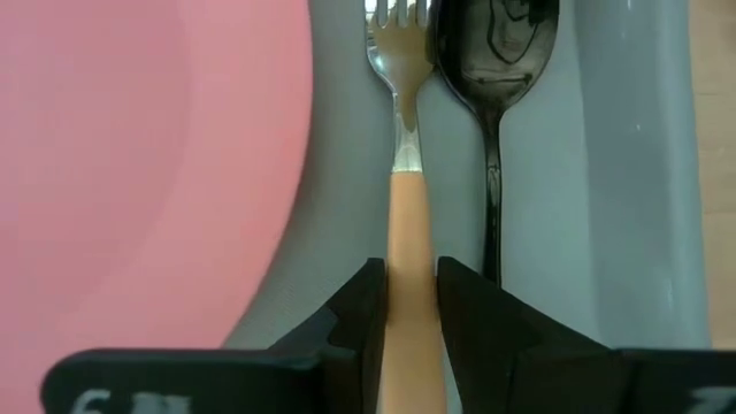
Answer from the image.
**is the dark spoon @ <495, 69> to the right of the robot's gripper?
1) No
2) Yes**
2)

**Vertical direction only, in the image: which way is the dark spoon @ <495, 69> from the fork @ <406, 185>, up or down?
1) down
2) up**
2)

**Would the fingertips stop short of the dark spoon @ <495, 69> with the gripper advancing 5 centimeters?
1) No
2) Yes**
1)

